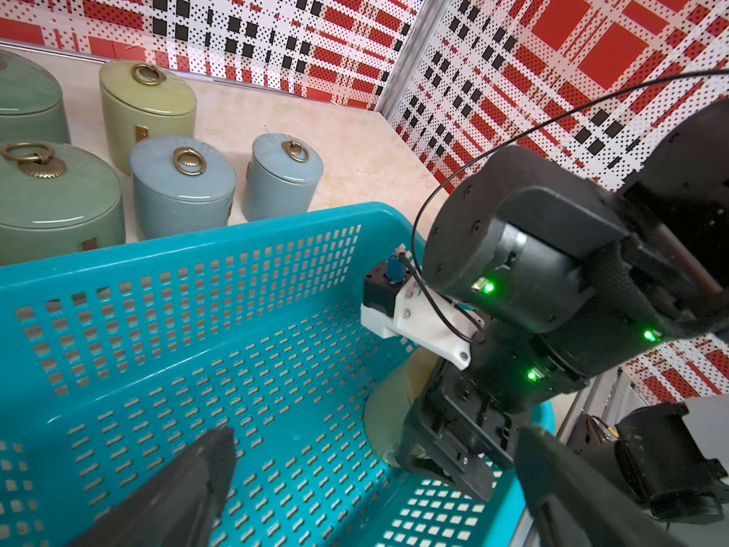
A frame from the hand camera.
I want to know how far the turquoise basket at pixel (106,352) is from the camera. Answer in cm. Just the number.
21.0
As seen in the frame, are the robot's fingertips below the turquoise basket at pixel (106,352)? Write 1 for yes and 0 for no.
1
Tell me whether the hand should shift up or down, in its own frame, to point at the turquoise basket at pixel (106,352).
down
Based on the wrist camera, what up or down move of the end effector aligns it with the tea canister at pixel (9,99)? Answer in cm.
9.1 up
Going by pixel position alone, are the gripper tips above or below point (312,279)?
below
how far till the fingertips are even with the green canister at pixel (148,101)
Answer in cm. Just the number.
26.9
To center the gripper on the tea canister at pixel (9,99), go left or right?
left
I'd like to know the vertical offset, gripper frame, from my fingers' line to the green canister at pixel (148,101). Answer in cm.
9.0 up
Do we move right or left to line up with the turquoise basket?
left
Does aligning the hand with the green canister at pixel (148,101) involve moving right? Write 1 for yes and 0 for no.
0
